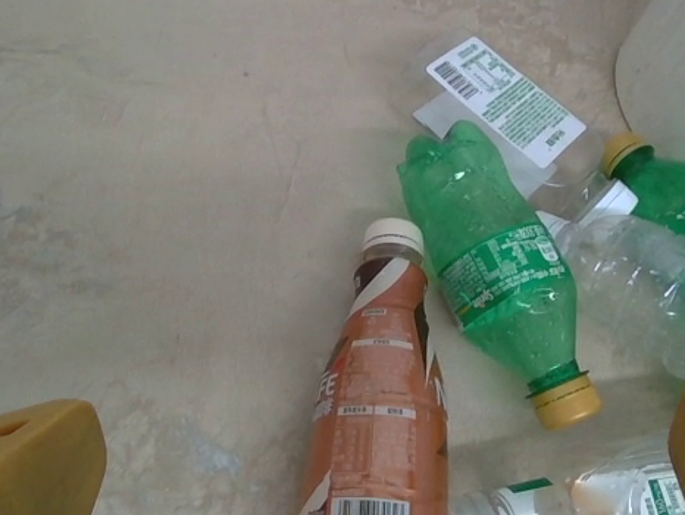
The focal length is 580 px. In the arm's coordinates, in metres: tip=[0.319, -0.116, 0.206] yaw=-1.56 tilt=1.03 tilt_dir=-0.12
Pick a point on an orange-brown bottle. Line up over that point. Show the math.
Orange-brown bottle: at (374, 512)
Where the gripper would land: (284, 512)
Offset right in the image ≈ 0.026 m
Offset up in the image ≈ -0.004 m
Image right, in the arm's axes = (cos(yaw), sin(yaw)) = (cos(-1.56), sin(-1.56)) = (0.011, -1.000)
Image up, in the arm's axes = (-sin(yaw), cos(yaw)) = (1.000, 0.011)
Move = offset right * image right + offset up * image up = 0.026 * (0.011, -1.000) + (-0.004) * (1.000, 0.011) = (-0.004, -0.026) m
New position = tip + move = (0.319, -0.116) + (-0.004, -0.026) = (0.315, -0.142) m
Distance to move = sqrt((-0.004)^2 + (-0.026)^2) = 0.026 m
Lined up to begin with (within 0.02 m)? 0.026 >= 0.02, so no
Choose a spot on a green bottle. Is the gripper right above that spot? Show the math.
Green bottle: at (504, 277)
Where the gripper would land: (284, 512)
Offset right in the image ≈ 0.088 m
Offset up in the image ≈ 0.094 m
Image right, in the arm's axes = (cos(yaw), sin(yaw)) = (cos(-1.56), sin(-1.56)) = (0.011, -1.000)
Image up, in the arm's axes = (-sin(yaw), cos(yaw)) = (1.000, 0.011)
Move = offset right * image right + offset up * image up = 0.088 * (0.011, -1.000) + 0.094 * (1.000, 0.011) = (0.095, -0.087) m
New position = tip + move = (0.319, -0.116) + (0.095, -0.087) = (0.414, -0.203) m
Distance to move = sqrt(0.095^2 + (-0.087)^2) = 0.129 m
Lined up (within 0.02 m)? 0.129 >= 0.02, so no
